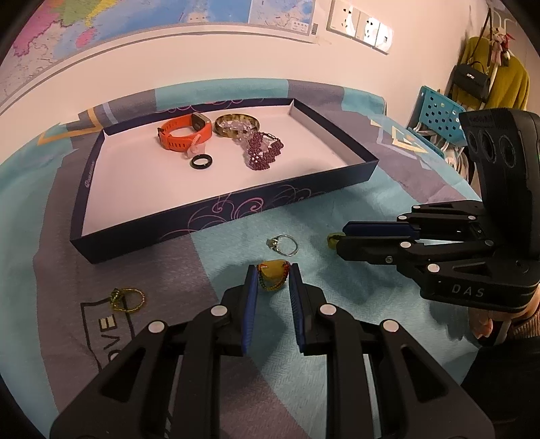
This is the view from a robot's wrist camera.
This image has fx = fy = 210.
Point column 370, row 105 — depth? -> Approximately 49.1 centimeters.
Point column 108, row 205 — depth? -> Approximately 14.8 centimeters.
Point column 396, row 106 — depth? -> Approximately 58.2 centimeters.
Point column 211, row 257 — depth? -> Approximately 13.9 centimeters.
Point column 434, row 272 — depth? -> Approximately 7.7 centimeters.
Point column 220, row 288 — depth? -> Approximately 12.6 centimeters.
